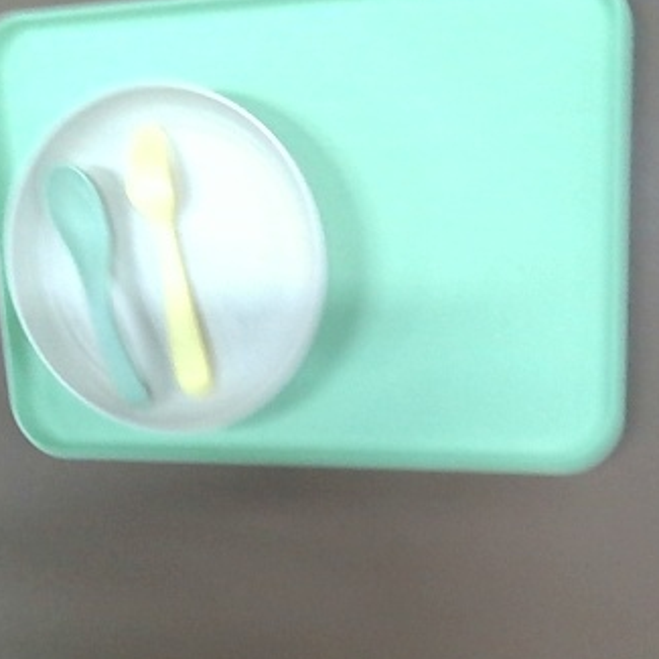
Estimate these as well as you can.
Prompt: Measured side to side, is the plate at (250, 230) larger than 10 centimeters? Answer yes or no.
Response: Yes

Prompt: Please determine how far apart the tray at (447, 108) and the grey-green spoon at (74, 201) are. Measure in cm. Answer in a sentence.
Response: I'd say 21.5 centimeters.

